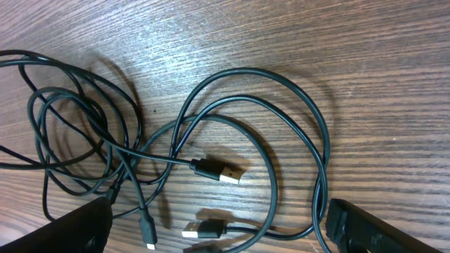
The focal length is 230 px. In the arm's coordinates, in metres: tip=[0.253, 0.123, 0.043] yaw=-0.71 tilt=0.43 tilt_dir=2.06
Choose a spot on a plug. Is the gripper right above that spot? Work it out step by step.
Plug: pixel (211, 169)
Going straight down, the gripper lands at: (258, 159)
Offset right in the image: about -0.028 m
Offset up in the image: about -0.008 m
Image right, in the arm's axes = (cos(yaw), sin(yaw)) = (cos(-0.71), sin(-0.71)) = (0.758, -0.652)
Image up, in the arm's axes = (-sin(yaw), cos(yaw)) = (0.652, 0.758)
Move = offset right * image right + offset up * image up = -0.028 * (0.758, -0.652) + (-0.008) * (0.652, 0.758) = (-0.026, 0.012) m
Goal = tip + move = (0.253, 0.123) + (-0.026, 0.012) = (0.227, 0.135) m
Length of the move = sqrt((-0.026)^2 + 0.012^2) = 0.029 m
Lined up (within 0.02 m)? 0.029 >= 0.02, so no
